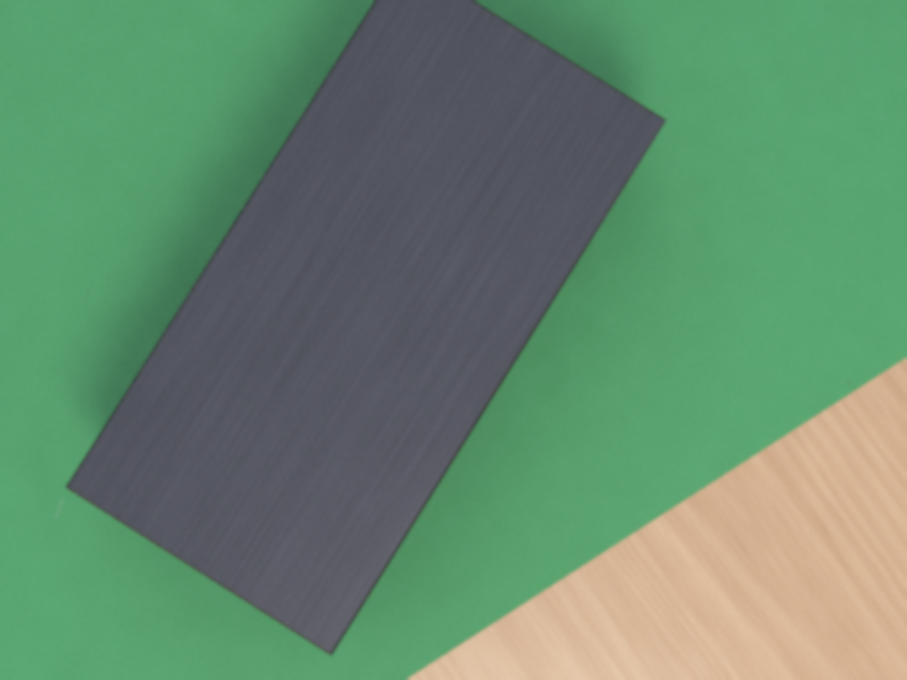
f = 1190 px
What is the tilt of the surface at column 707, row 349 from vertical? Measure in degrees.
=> 90
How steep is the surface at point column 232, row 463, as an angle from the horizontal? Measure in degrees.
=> 0
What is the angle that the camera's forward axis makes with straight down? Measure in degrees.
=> 2
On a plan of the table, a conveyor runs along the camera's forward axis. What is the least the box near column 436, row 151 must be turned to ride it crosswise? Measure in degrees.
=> 58
